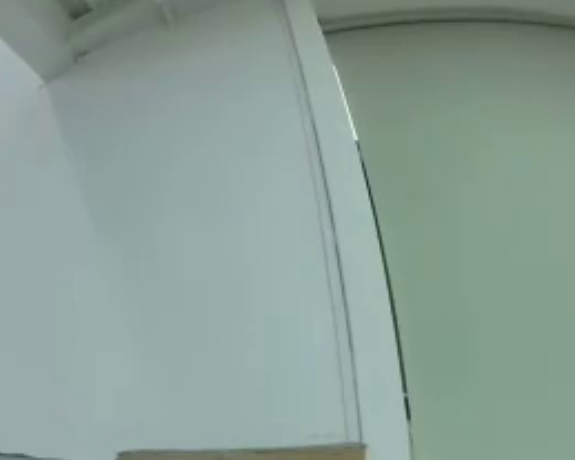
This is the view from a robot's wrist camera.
Please determine whether the surface at column 118, row 98 is closer to the camera than the surface at column 567, row 278. True or false?
false
Give the depth of the surface at column 23, row 325 relative to the camera. Report lengths in cm. No need to be exact. Number only.
88
Compute the norm of the vector from the surface at column 23, row 325 to the surface at column 316, row 161. Report lengths in cm. No need to be exact. Number only.
104
which one is more distant the surface at column 316, row 161 or the surface at column 271, row 367
surface at column 316, row 161
Guess how far the surface at column 1, row 176 is from the lens. Report lengths in cm. No need to be exact. Number only.
127
How far away from the viewer does the surface at column 216, row 132 sit in cm? No need to be exact. Number only.
105
